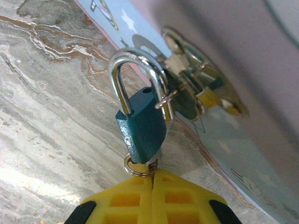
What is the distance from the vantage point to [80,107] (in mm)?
95

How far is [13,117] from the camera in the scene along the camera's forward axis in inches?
3.59

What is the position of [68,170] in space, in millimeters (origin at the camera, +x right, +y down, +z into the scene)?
(-42, 30, 93)

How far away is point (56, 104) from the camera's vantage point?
0.093m

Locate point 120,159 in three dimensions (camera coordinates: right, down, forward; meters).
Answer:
(-0.016, 0.025, 0.096)

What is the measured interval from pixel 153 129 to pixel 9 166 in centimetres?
7.6

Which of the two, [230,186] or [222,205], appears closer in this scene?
[222,205]

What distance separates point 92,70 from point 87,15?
2.8 cm

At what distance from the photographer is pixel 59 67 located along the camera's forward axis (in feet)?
0.309

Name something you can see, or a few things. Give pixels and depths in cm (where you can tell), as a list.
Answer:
- padlock (141, 126): 6.9 cm
- key ring (139, 167)
- pale blue cartoon tin (224, 140)

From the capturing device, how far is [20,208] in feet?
0.296

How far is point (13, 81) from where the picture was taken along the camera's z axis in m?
0.092

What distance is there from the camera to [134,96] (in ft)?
0.257

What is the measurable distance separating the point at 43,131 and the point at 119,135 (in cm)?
3.9

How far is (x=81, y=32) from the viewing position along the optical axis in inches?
3.77

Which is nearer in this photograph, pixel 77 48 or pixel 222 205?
pixel 222 205

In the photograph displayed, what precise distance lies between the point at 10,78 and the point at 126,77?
58mm
